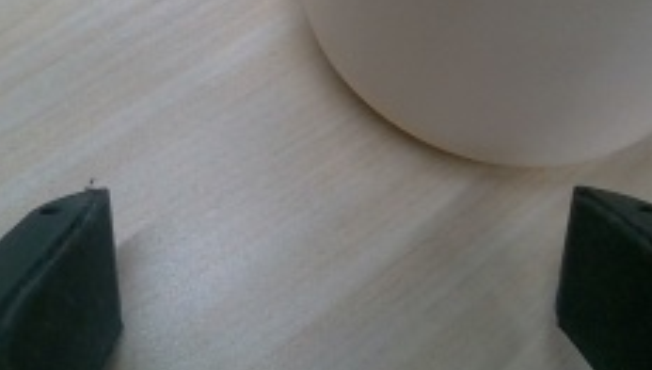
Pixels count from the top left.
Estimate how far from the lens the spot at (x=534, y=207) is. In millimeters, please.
~124 millimeters

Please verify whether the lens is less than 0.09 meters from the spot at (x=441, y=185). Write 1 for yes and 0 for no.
0

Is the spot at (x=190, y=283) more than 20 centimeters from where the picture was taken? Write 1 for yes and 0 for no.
0

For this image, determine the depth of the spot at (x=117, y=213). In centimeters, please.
~10.9 centimeters

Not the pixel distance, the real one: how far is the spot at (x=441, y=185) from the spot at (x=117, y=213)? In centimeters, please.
~6.2 centimeters

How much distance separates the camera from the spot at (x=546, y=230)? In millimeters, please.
~123 millimeters

